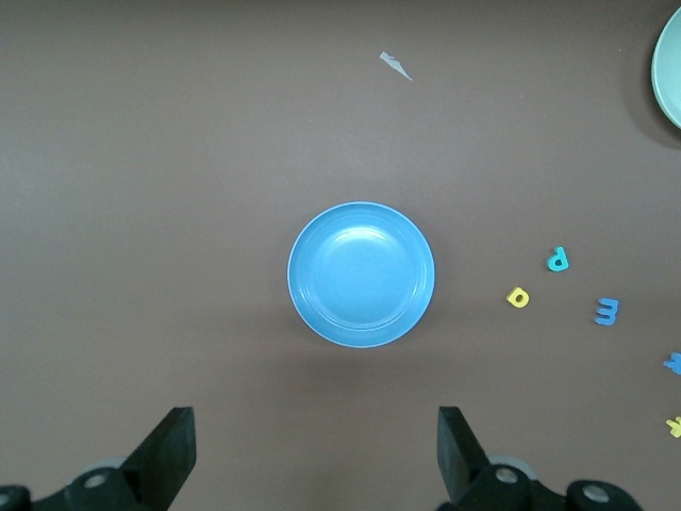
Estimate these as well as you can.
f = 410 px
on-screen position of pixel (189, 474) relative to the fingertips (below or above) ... below
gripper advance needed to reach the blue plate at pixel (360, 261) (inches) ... 16.2
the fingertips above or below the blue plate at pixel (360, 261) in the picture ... below
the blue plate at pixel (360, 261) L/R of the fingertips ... right
